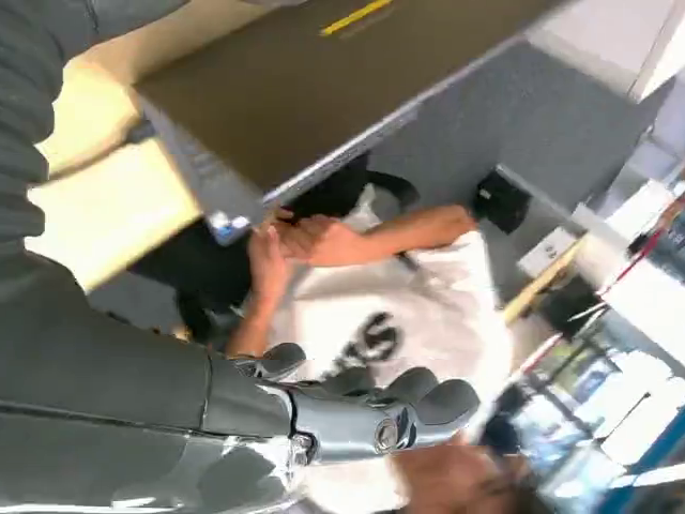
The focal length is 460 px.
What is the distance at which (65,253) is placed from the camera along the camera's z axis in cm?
48.4

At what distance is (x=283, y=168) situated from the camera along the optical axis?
0.269 metres

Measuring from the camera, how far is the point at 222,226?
1.941 feet

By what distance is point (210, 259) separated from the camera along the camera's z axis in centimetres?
94.3

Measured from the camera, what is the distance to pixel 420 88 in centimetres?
29.2

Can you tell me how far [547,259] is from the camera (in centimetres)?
279.9

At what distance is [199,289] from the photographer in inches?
39.54
